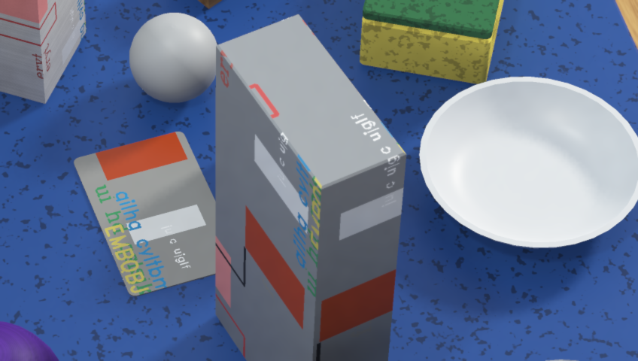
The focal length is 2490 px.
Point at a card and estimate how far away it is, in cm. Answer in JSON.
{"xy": [153, 211], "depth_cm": 113.4}
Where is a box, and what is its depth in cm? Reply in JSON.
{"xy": [302, 203], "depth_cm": 94.4}
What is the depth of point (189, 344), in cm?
108.7
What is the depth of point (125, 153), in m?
1.156
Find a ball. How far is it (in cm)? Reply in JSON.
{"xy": [174, 57], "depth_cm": 114.8}
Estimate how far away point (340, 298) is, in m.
0.980
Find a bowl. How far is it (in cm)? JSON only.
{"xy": [531, 162], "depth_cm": 115.7}
